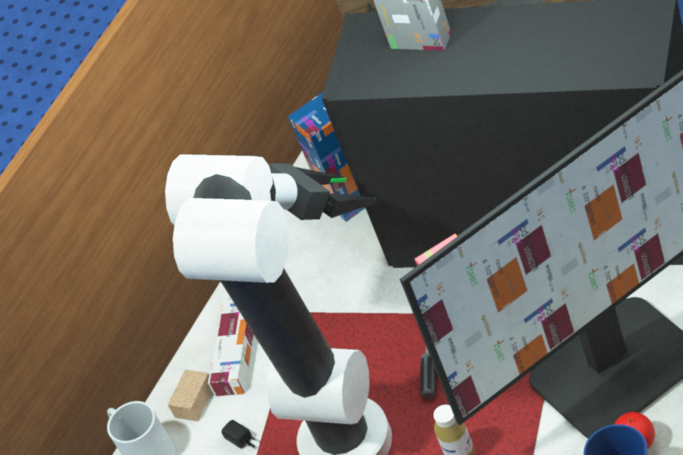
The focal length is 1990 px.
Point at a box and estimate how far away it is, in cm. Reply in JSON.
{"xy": [191, 395], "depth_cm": 306.5}
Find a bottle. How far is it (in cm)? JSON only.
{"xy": [452, 433], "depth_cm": 283.1}
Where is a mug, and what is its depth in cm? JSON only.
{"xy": [138, 431], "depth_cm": 305.8}
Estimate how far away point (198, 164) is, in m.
2.727
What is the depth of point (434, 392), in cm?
296.4
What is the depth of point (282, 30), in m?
3.469
